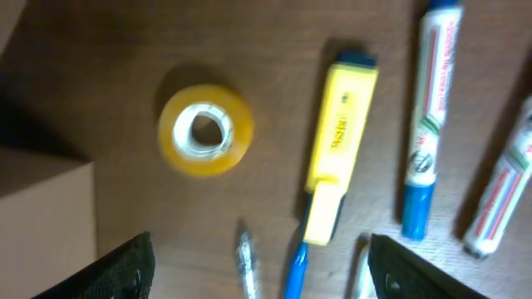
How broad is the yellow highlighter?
25 millimeters
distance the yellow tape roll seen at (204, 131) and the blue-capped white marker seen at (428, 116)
Close to 134 millimeters.
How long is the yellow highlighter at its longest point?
Looks like 121 millimeters.
